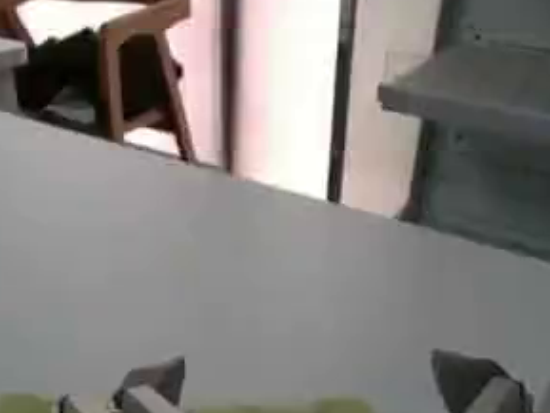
[request] What's the camera's distance to the point at [90, 271]? Answer in centimeters.
[reply] About 35.6 centimetres.
[request] how far apart the point at [541, 10] and the point at [290, 183]
Answer in centimeters.
[reply] About 89.0 centimetres.
[request] Please tell me the depth of the point at [488, 137] as seen from the camera. Answer in centimeters.
[reply] About 124.2 centimetres.
[request] Tell me the distance from the viewpoint to the point at [541, 10]. Answer in centimeters.
[reply] About 113.9 centimetres.
[request] Depth comparison between the point at [307, 303] and the point at [290, 183]: which is farther?
[reply] The point at [290, 183].
[request] The point at [543, 242] and the point at [484, 278]: which of them is farther from the lens?
[reply] The point at [543, 242].
